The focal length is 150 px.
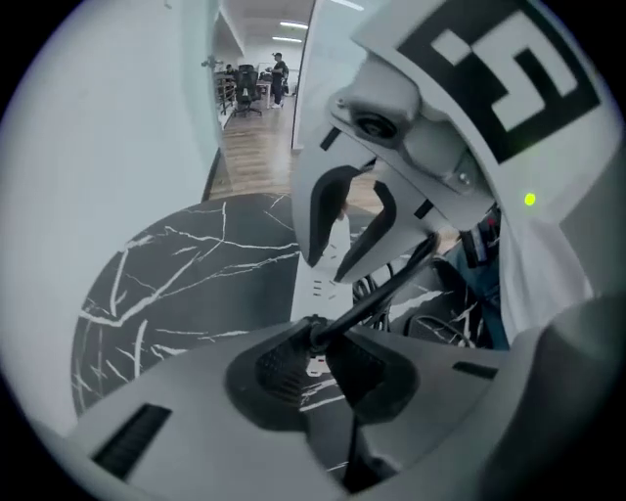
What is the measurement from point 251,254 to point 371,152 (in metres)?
0.158

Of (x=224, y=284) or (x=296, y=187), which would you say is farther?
(x=224, y=284)

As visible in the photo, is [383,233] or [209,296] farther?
[209,296]

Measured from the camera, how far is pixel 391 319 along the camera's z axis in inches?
6.20

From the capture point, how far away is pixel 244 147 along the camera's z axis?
1.620m

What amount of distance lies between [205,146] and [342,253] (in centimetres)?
160.1

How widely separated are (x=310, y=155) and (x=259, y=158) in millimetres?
1878

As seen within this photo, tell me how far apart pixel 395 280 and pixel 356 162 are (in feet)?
0.266

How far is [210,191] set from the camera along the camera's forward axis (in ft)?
3.774

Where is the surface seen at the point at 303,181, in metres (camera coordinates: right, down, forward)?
(-0.008, -0.054, 0.109)

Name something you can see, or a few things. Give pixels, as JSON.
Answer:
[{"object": "black plug", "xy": [314, 331]}, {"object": "marble table", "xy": [176, 274]}]

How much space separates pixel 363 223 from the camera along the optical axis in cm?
23.0

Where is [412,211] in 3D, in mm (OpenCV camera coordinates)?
(67, -27, 89)

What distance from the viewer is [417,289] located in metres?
0.184

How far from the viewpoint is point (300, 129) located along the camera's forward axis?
1.507 metres

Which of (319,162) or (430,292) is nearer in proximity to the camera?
(319,162)

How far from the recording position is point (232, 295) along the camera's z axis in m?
0.143

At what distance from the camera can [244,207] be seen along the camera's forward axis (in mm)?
205
